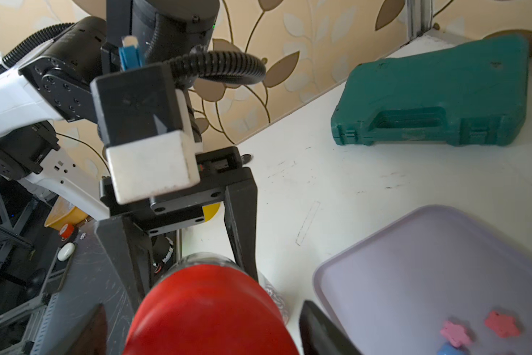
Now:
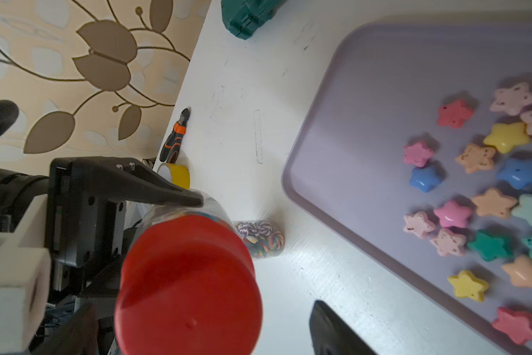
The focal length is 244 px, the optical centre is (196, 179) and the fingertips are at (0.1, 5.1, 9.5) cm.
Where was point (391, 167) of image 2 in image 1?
[424, 329]
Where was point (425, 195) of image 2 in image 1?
out of view
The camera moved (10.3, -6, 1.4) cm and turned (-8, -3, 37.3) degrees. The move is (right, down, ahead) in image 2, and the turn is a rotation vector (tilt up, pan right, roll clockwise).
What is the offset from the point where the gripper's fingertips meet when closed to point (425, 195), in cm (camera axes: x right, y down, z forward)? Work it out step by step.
Match in image 1: out of view, so can't triangulate
Depth ~ 23.4 cm
Right of the camera = (x - centre x) * depth / focal length = (425 - 196) * 23.4 / 244 = 22.0 cm
Down from the camera = (y - centre y) * depth / focal length = (195 - 179) * 23.4 / 244 = 1.5 cm
From the fingertips = (right, down, depth) - fingertips = (22.0, 1.5, 23.4) - (0.1, 5.1, 9.5) = (21.9, -3.6, 13.9) cm
Is that point where the fingertips would close? no
